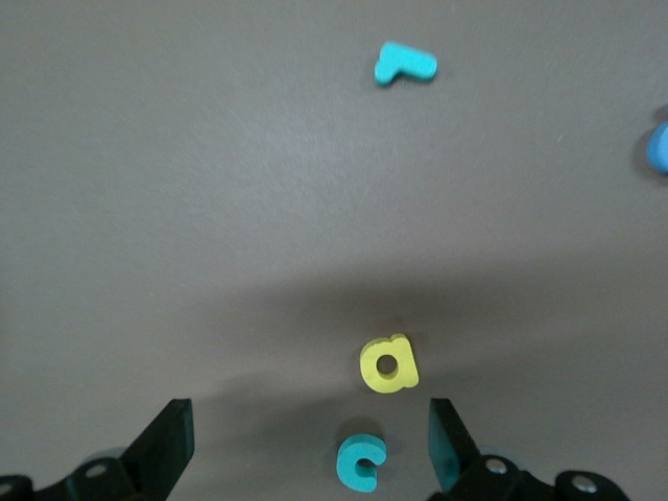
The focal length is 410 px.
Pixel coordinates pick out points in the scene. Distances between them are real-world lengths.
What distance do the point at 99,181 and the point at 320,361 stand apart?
0.440ft

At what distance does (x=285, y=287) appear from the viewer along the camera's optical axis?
0.621 ft

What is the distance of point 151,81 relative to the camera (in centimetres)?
18.4

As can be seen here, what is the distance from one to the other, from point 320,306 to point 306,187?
0.182ft

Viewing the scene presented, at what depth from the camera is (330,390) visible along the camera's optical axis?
192 mm

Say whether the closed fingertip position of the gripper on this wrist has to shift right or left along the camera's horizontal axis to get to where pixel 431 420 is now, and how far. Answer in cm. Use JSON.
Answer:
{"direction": "right", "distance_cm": 4.4}

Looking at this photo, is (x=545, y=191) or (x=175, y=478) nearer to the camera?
(x=175, y=478)

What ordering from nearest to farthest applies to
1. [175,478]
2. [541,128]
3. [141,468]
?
1. [141,468]
2. [175,478]
3. [541,128]

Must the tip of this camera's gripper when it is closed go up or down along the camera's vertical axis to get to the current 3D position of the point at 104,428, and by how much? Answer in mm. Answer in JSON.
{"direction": "down", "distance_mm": 23}

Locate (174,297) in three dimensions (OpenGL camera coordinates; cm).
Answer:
(-7.7, -2.0, -19.1)

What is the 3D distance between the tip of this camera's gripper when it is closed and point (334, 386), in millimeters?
29

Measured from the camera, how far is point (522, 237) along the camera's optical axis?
0.606 ft

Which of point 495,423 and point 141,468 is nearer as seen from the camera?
point 141,468

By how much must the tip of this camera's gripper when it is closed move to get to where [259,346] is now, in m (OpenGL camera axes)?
(-0.027, 0.019, -0.027)

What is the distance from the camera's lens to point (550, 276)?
7.32 inches

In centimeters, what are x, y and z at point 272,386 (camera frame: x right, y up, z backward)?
(-3.1, -6.3, -19.3)

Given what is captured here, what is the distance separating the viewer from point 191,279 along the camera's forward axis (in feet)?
0.624

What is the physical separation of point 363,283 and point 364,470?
0.090 m

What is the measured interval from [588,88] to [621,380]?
13.6cm

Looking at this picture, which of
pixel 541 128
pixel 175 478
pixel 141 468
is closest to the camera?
pixel 141 468

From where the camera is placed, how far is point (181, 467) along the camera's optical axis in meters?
0.139

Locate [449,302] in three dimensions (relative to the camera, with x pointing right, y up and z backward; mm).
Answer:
(52, -22, -188)

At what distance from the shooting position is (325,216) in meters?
0.187

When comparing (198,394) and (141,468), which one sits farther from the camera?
(198,394)

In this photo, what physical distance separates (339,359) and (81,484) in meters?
0.113

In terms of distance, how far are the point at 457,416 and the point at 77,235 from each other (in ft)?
0.603

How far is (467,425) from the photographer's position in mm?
192
